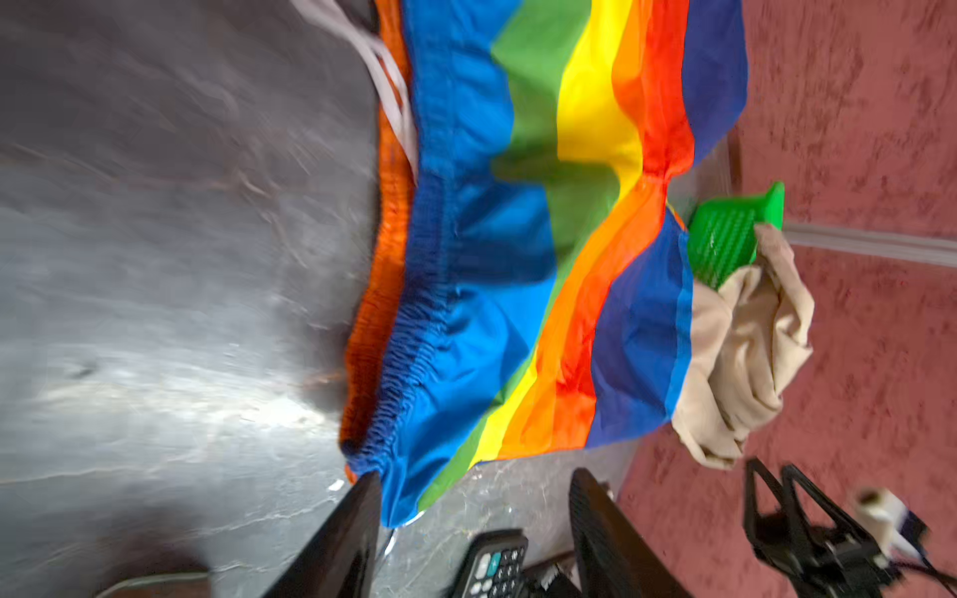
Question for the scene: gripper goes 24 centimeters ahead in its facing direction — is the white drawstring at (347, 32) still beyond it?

No

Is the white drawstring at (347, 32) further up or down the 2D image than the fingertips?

Up

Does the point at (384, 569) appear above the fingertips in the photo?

No

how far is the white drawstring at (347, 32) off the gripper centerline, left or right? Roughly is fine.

Left: 6 centimeters

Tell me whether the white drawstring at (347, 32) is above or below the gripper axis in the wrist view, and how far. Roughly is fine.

Up: 12 centimeters

